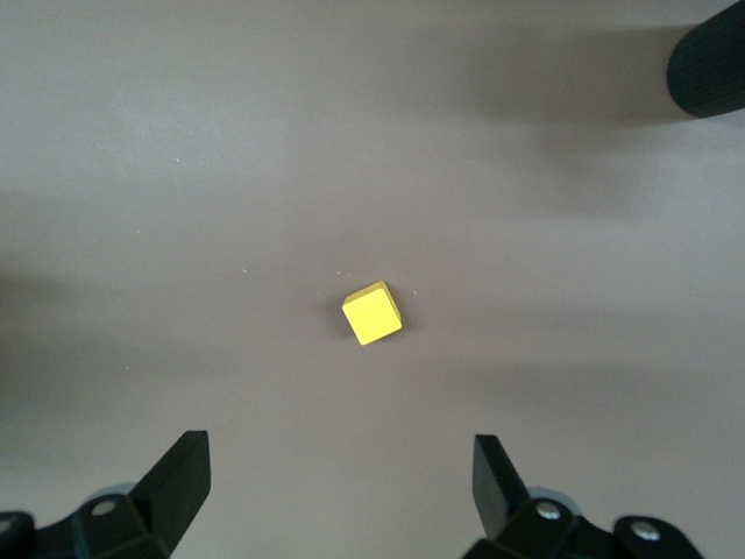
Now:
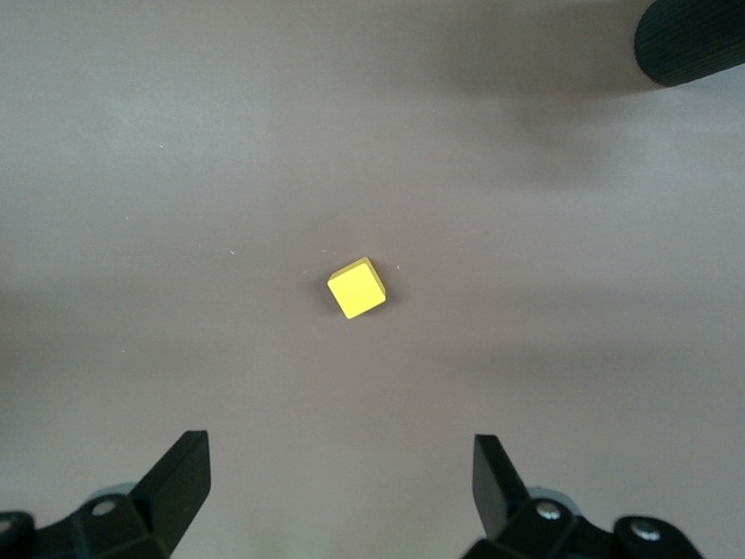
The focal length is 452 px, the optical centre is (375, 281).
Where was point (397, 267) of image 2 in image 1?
[414, 292]
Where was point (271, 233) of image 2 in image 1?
[286, 253]
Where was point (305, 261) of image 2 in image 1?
[319, 283]
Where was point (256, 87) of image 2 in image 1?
[277, 104]
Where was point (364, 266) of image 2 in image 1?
[381, 291]
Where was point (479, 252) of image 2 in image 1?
[499, 280]
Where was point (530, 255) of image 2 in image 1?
[552, 285]
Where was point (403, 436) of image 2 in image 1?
[412, 467]
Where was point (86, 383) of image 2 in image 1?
[88, 399]
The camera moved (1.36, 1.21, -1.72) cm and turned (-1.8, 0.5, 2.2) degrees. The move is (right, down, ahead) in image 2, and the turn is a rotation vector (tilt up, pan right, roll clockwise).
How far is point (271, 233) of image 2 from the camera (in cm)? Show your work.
Match in image 1: (286, 253)
Lens distortion: small
With the camera's turn undone = (286, 253) rotated by (1.8, -0.5, -2.2) degrees = (280, 242)
Disparity in x = 280 - 271 = 9 px, too small to triangulate
Estimated depth ≈ 53.8 cm
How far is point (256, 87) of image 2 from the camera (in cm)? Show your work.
Match in image 1: (277, 104)
Lens distortion: small
With the camera's turn undone = (277, 104) rotated by (1.8, -0.5, -2.2) degrees = (264, 91)
Disparity in x = 264 - 256 = 8 px, too small to triangulate
Estimated depth ≈ 50.4 cm
